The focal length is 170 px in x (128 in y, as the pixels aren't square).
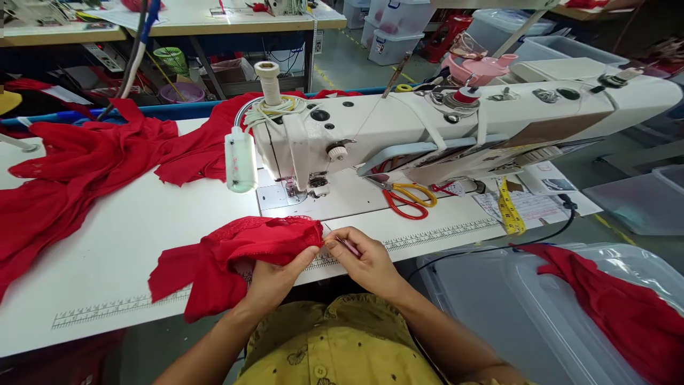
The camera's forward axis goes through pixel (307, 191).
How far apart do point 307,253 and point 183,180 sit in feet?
0.979

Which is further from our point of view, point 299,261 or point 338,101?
point 299,261

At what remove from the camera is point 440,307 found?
0.652m

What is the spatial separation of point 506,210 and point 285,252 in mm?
440

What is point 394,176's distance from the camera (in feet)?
1.265

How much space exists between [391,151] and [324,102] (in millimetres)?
88

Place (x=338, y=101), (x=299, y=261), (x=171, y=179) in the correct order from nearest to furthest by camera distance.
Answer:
(x=338, y=101)
(x=299, y=261)
(x=171, y=179)

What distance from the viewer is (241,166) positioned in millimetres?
157

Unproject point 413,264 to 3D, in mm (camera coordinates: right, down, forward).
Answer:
(461, 422, 734)

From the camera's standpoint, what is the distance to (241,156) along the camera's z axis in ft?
0.524

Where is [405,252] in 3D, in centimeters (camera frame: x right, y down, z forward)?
(17.6, 14.5, 30.3)

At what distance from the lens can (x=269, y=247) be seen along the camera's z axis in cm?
20.4

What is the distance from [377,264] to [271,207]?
215 millimetres

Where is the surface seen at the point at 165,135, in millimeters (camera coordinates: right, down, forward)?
(-336, -176, 399)

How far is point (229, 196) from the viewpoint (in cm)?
33.2

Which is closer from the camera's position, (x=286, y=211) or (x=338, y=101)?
(x=338, y=101)

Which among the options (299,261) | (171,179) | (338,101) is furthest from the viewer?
(171,179)

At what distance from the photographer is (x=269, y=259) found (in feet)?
0.694

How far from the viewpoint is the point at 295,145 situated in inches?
4.13

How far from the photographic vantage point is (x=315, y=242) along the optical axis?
23.5cm

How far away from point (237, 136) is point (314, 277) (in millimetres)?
286

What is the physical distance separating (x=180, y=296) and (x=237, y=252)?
15.3 cm
